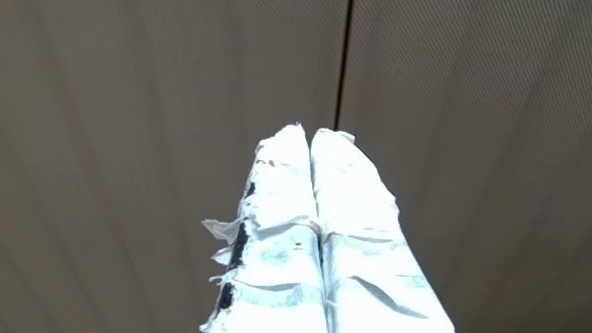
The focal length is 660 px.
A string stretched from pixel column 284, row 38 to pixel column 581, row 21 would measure 14 centimetres.
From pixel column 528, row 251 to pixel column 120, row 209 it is 30 centimetres.
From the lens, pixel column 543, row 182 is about 43 centimetres away.
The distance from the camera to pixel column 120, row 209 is 43 centimetres.
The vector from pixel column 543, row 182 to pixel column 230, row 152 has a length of 20 centimetres.
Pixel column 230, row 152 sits 39 centimetres from the camera.
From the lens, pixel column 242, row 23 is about 31 centimetres away.
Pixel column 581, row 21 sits 32 centimetres from the camera.
